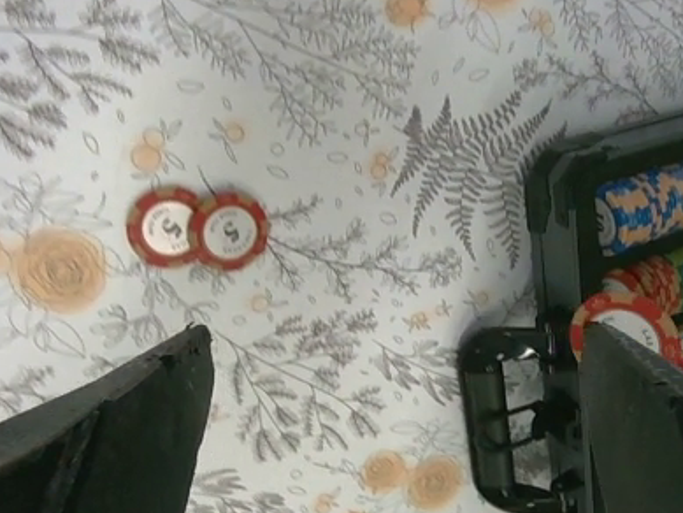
The true width of the reddish chip at [160, 215] is 28 mm.
The real width of the red chip at [230, 220] is roughly 38 mm.
The picture puts the reddish chip at [160, 215] at a depth of 326 mm.
Measured point to point, the red chip at [230, 220] and the floral cloth at [345, 27] are 110 mm apart.
